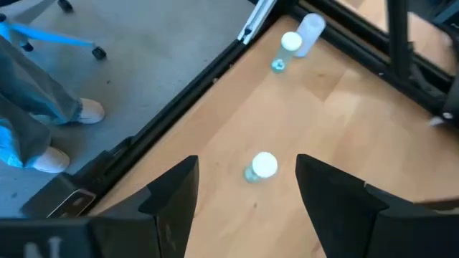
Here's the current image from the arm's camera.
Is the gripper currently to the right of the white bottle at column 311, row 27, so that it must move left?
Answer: no
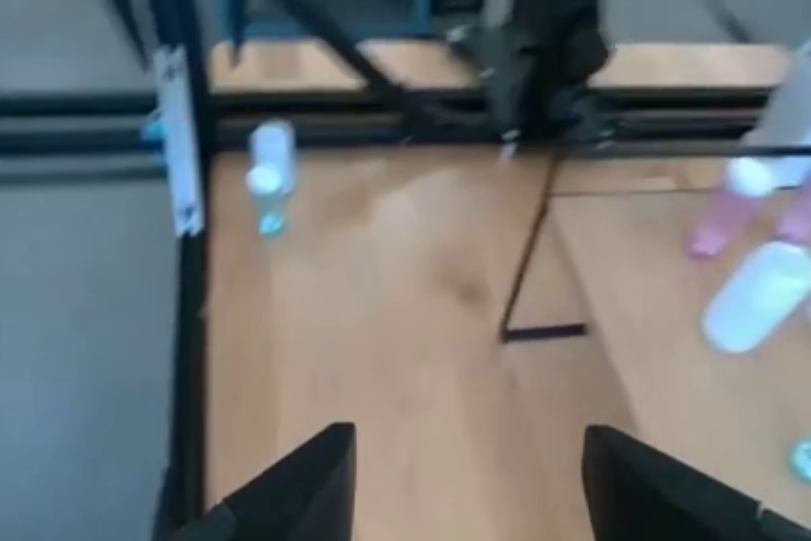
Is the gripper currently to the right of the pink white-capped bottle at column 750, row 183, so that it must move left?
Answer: no
